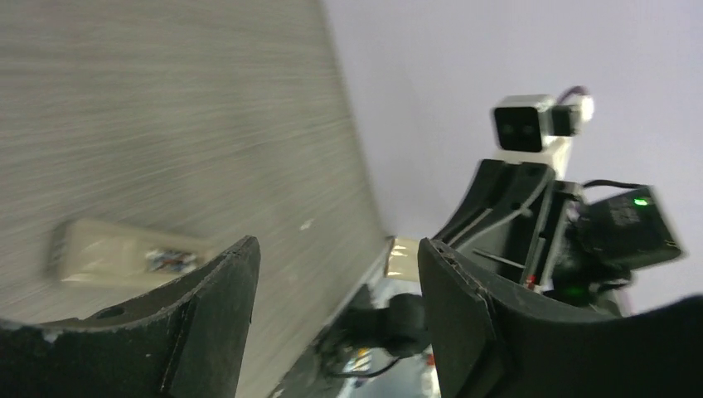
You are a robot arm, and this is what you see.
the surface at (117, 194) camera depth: 30.5 cm.
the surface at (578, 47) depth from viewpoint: 62.6 cm.
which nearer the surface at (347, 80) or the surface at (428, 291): The surface at (428, 291).
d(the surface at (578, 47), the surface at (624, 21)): 7.2 cm.
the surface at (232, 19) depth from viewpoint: 47.5 cm.
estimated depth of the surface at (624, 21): 59.3 cm.
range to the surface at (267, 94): 51.7 cm.
